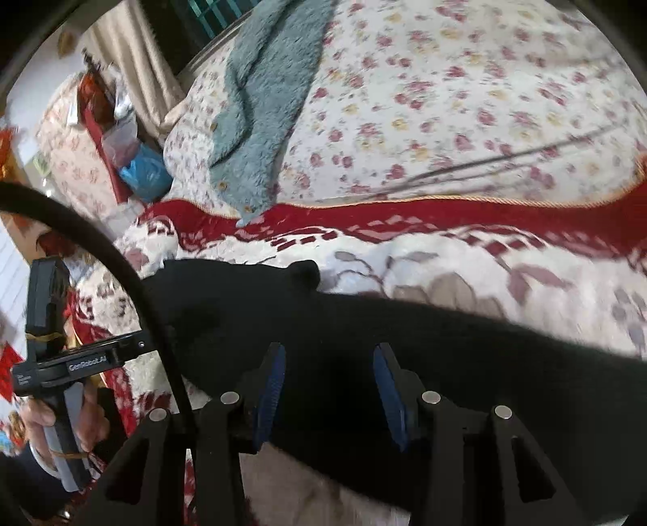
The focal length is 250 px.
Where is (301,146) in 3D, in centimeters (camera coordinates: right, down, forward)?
(-4.6, -27.4, 42.9)

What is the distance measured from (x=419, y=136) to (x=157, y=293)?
1.531 feet

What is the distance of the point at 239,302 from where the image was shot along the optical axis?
239 mm

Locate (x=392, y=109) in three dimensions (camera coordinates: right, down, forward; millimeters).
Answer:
(111, -295, 324)

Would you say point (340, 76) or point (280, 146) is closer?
point (340, 76)

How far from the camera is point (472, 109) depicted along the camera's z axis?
256mm

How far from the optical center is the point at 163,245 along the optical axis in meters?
0.547

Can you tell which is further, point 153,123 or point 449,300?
point 153,123

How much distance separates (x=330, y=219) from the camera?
15.45 inches

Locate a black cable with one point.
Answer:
(121, 275)

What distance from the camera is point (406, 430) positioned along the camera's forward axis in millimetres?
67

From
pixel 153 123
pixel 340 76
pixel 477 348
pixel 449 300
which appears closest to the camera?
pixel 477 348

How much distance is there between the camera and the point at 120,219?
112.6cm

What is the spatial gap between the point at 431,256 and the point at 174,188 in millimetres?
979

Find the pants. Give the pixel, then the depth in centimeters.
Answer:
(344, 323), 17.5 centimeters

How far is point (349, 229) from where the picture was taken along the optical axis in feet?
1.113

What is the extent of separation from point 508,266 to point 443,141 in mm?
228

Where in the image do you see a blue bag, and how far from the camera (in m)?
(146, 173), 0.810 m

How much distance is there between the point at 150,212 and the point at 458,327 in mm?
877

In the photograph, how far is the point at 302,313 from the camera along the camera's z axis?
19.8 centimetres
